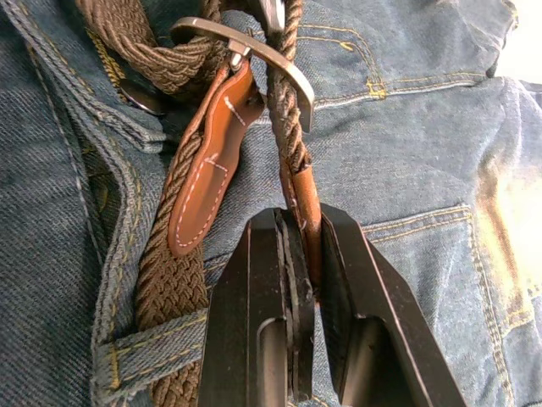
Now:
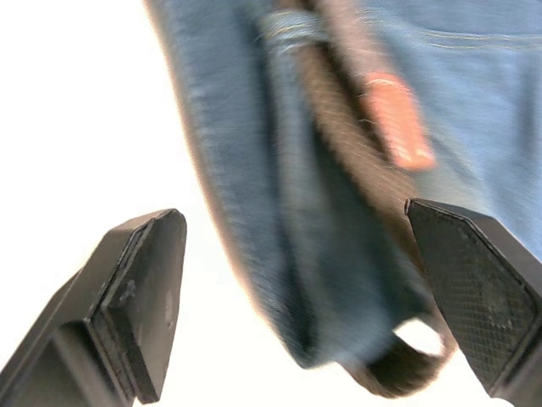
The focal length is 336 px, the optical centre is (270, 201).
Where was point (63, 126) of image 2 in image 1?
out of view
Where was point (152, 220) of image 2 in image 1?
out of view
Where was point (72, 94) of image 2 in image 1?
out of view
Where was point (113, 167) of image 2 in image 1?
out of view
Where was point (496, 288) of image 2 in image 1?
on the gripper
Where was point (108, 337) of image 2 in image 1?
on the gripper
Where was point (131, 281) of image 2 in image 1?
on the gripper
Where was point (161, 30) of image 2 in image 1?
out of view
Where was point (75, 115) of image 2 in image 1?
out of view
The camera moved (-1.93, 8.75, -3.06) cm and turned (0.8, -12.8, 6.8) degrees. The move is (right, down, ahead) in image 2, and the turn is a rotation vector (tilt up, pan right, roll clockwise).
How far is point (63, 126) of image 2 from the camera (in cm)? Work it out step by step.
Same point in image 1: out of view, so can't triangulate
Depth by eye ≈ 12.7 cm
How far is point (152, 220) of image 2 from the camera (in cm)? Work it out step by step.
Same point in image 1: out of view, so can't triangulate
Depth by eye ≈ 7.8 cm
